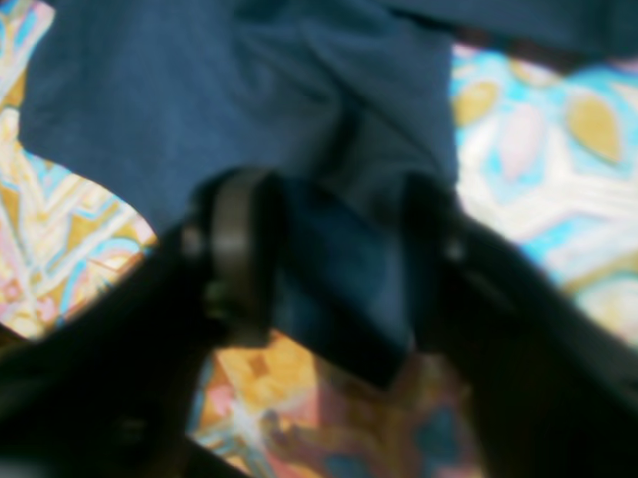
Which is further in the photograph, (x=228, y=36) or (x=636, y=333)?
(x=228, y=36)

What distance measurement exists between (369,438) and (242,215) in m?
0.09

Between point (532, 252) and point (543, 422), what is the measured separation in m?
0.05

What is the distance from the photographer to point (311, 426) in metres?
0.14

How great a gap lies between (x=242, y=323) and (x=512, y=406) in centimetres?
5.6

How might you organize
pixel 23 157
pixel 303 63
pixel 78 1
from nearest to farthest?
pixel 303 63 < pixel 78 1 < pixel 23 157

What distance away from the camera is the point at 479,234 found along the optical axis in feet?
0.28

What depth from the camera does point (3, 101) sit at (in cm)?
19.5

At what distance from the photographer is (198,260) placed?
86 mm

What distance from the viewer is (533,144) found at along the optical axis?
10.0 cm

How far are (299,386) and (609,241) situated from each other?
0.10 metres

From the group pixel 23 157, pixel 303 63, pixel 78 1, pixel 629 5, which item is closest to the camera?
pixel 629 5

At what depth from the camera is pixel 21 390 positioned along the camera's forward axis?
53 mm

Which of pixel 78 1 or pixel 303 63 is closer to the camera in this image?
pixel 303 63

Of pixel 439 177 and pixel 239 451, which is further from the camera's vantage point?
pixel 239 451

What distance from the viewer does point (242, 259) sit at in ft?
0.28

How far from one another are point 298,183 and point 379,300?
39mm

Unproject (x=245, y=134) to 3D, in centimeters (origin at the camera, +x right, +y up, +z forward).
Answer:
(-2.2, 3.1, 12.7)

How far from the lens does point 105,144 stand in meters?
0.15

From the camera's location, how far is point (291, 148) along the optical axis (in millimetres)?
118

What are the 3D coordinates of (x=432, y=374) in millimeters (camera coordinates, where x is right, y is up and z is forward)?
(31, -37, 115)

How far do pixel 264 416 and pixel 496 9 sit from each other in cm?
14.0

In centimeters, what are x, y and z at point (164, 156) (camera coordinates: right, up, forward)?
(-5.2, 2.8, 14.2)
